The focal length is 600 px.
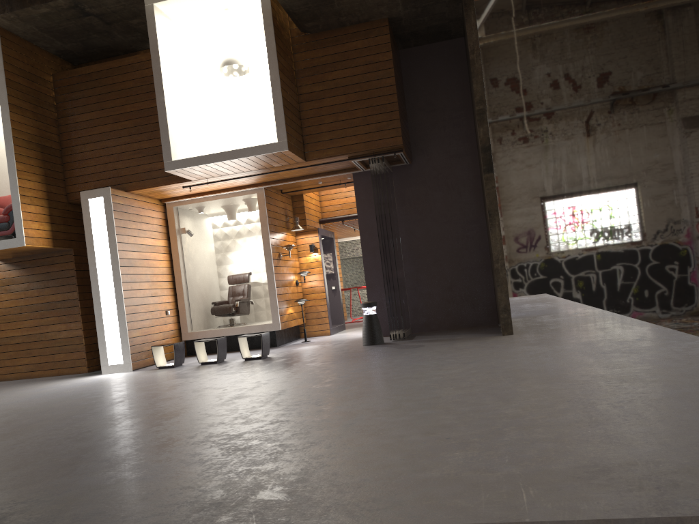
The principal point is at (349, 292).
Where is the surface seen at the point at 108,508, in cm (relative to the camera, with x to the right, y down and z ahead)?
(-116, 104, 291)

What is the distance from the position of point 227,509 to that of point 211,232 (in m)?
11.1

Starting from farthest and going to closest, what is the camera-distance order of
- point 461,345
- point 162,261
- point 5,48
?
point 162,261 > point 5,48 > point 461,345

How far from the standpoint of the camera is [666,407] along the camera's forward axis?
3550 mm

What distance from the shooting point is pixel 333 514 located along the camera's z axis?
2.48 meters

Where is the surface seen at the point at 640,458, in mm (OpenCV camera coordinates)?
(1309, 747, 2719)

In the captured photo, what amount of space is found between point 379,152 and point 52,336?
6681mm

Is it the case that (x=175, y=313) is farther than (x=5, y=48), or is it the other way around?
(x=175, y=313)

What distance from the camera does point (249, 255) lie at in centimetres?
1315

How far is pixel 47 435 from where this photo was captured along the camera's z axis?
16.6 feet

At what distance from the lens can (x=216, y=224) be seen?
13291mm

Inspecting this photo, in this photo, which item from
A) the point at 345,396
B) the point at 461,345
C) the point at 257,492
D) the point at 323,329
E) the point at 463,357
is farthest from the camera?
the point at 323,329

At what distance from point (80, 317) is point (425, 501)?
9700mm

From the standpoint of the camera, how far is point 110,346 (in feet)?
33.1

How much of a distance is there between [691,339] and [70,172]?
32.5 ft

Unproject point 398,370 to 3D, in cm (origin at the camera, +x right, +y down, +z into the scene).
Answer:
(53, 83, 644)

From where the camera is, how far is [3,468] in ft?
13.3

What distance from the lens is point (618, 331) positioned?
748 centimetres

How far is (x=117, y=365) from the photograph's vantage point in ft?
33.0

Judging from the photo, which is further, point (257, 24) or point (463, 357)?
point (257, 24)

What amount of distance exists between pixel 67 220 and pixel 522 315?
343 inches

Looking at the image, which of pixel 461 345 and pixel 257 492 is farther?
pixel 461 345

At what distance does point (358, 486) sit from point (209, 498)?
2.36 ft
